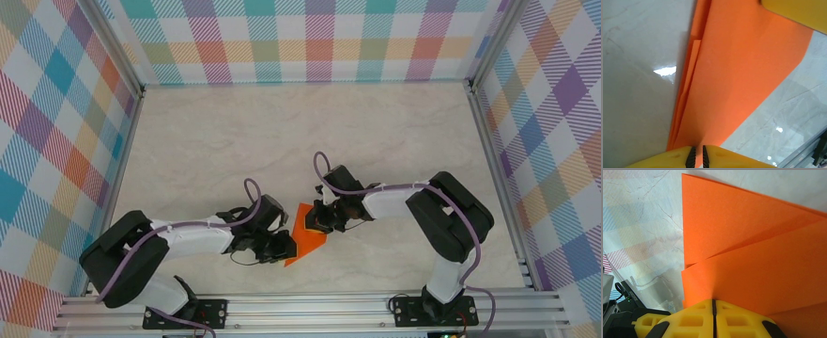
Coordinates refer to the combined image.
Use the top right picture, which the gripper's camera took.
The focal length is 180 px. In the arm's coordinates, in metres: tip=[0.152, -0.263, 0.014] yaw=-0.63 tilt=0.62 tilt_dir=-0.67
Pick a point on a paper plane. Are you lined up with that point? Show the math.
Paper plane: pixel (742, 60)
Where the gripper would land if it went straight down: (695, 152)
Error right in the image ≈ 0.028 m
Error up in the image ≈ 0.046 m
Image right, in the arm's axes = (cos(yaw), sin(yaw)) = (cos(-0.63), sin(-0.63)) = (0.808, -0.589)
Image up, in the arm's axes = (-sin(yaw), cos(yaw)) = (0.589, 0.808)
Move = error right · image right + error up · image up = 0.028 · (0.808, -0.589) + 0.046 · (0.589, 0.808) = (0.050, 0.021) m
New position = tip + move = (0.152, -0.263) + (0.050, 0.021) = (0.202, -0.242) m
Distance to move = √(0.050² + 0.021²) = 0.054 m
Lined up (within 0.02 m)? 0.054 ≥ 0.02, so no
